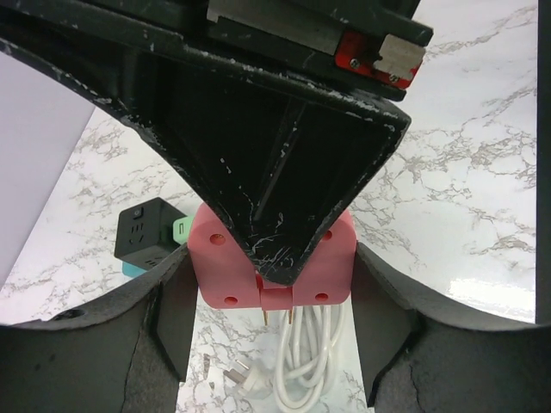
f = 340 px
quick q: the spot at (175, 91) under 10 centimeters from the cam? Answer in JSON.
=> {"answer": true}
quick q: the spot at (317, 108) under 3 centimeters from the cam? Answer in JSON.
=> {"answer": false}
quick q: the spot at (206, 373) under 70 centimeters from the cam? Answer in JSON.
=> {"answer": true}
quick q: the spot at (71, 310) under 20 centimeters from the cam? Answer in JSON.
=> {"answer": true}
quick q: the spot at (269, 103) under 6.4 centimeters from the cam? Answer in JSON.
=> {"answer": false}
